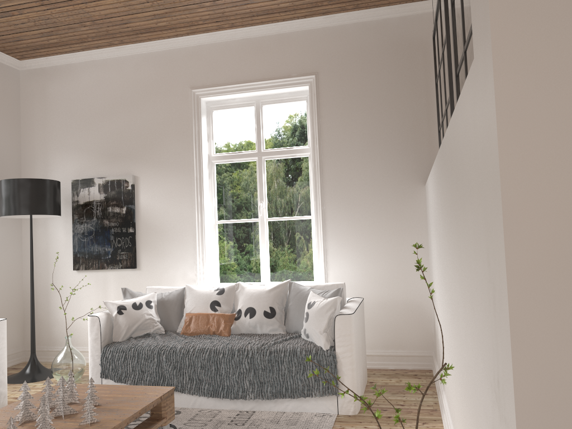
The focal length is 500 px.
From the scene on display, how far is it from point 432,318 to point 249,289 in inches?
61.3

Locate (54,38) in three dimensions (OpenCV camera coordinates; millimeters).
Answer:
(-2158, -1643, 4617)

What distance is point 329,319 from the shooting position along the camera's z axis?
324cm

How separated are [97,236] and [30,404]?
2.64 metres

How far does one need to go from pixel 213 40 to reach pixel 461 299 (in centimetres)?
376

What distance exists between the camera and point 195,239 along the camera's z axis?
4655 mm

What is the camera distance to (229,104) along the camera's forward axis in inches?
190

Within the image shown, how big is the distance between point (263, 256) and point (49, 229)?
2246 millimetres

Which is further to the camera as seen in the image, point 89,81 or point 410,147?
point 89,81

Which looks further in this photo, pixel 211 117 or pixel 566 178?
pixel 211 117

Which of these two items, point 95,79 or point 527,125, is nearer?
point 527,125

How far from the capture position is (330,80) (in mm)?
4425

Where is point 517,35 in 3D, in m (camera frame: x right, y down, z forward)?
(0.44, -0.34, 0.94)

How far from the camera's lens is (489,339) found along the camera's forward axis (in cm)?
117

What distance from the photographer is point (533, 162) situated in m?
0.92

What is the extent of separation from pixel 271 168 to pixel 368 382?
211 cm

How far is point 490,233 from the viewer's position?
1.07 meters

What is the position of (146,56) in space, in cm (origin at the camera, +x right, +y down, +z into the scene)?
(-137, -156, 487)

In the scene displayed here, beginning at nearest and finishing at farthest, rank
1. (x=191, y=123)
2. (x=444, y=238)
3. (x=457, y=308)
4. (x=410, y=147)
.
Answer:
(x=457, y=308)
(x=444, y=238)
(x=410, y=147)
(x=191, y=123)

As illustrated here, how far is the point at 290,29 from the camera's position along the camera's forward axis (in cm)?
451

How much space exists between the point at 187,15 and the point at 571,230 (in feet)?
13.2

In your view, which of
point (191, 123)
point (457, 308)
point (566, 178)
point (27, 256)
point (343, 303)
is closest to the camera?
point (566, 178)

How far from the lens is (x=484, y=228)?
1.16m
